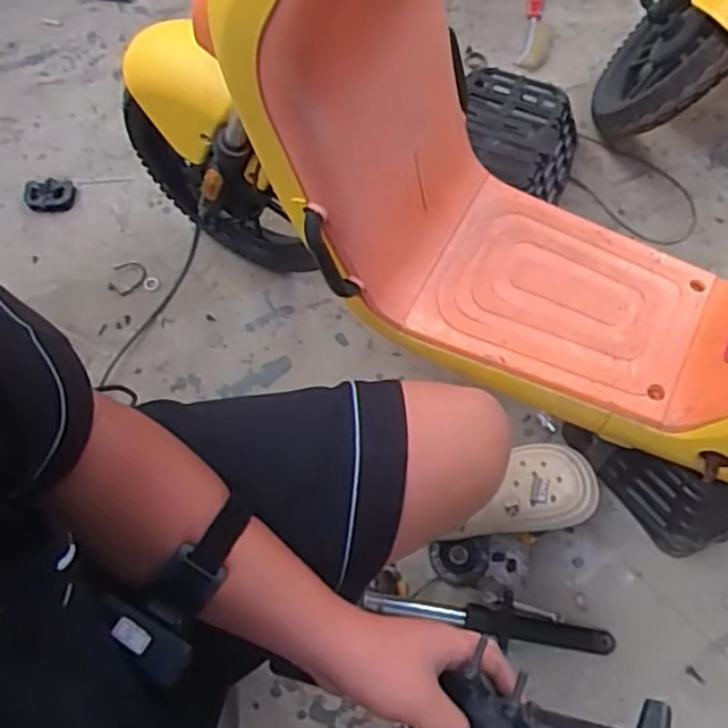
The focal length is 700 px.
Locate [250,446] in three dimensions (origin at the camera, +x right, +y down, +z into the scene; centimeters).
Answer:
(-8.8, 6.3, 53.9)

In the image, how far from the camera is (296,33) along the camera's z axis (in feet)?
1.808

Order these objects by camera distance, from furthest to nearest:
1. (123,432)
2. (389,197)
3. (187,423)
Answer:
(389,197) > (187,423) > (123,432)

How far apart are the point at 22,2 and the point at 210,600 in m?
1.448

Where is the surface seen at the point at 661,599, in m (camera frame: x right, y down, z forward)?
(0.441, 0.349, 1.038)

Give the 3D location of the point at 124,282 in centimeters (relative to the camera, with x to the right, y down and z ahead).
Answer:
(-41.3, -14.0, 120.4)

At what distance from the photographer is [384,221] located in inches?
31.51

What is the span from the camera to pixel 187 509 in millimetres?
466

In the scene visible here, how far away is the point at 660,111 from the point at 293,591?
3.405 feet

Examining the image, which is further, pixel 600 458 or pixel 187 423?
pixel 600 458

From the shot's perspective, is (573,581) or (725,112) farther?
(725,112)

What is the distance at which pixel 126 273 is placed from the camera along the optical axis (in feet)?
3.970

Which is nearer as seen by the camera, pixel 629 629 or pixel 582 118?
pixel 629 629

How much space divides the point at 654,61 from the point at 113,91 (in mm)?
1020

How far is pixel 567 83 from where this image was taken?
1413 millimetres

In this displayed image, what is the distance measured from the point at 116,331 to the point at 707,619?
102.2 cm

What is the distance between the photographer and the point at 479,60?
1407 mm

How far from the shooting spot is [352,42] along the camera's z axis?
1.873ft

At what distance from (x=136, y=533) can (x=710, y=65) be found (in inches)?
43.29

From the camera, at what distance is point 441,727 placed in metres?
0.437

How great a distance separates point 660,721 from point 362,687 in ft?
0.595

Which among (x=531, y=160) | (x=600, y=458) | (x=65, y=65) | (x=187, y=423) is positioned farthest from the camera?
(x=65, y=65)

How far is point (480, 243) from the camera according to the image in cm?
92.4
